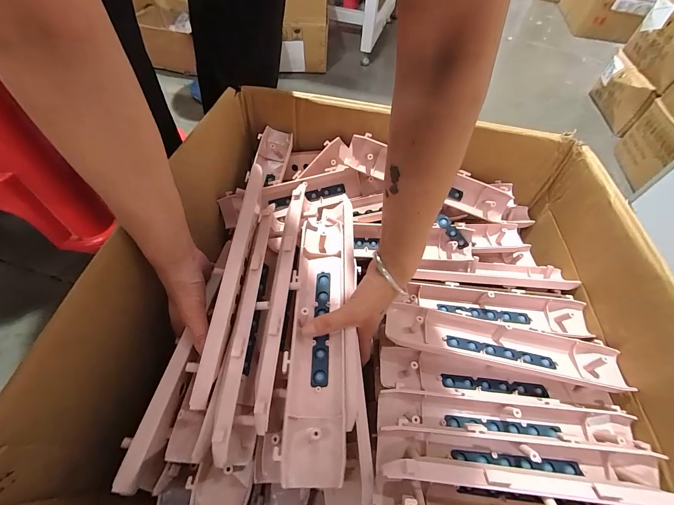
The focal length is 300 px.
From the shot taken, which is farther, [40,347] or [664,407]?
[664,407]

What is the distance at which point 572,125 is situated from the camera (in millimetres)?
1194

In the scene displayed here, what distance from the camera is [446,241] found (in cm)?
44.9

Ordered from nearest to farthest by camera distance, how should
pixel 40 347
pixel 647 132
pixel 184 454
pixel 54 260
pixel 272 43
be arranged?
pixel 40 347 → pixel 184 454 → pixel 272 43 → pixel 54 260 → pixel 647 132

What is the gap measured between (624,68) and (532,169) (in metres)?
0.89

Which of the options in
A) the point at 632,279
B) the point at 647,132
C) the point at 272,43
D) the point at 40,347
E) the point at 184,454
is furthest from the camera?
the point at 647,132

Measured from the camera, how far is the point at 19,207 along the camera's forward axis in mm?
490

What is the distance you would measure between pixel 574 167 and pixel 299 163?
446 millimetres

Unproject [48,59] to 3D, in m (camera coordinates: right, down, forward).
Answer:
(-0.197, -0.132, 0.202)

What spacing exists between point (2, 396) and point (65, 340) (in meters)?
0.05

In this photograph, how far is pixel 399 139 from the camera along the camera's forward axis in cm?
26.4

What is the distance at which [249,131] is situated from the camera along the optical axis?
0.51 m

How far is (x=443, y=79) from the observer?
0.22 m

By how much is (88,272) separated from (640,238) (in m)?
0.59

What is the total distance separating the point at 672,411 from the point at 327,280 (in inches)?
14.51

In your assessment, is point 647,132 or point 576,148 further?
point 647,132

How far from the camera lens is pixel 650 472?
0.30 meters

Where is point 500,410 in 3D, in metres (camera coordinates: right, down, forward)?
(0.181, 0.175, 0.327)

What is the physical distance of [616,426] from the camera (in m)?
0.32

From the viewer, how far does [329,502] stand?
262mm

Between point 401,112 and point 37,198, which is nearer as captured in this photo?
point 401,112

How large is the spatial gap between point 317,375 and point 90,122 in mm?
286

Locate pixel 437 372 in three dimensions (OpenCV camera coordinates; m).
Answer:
(0.121, 0.146, 0.358)
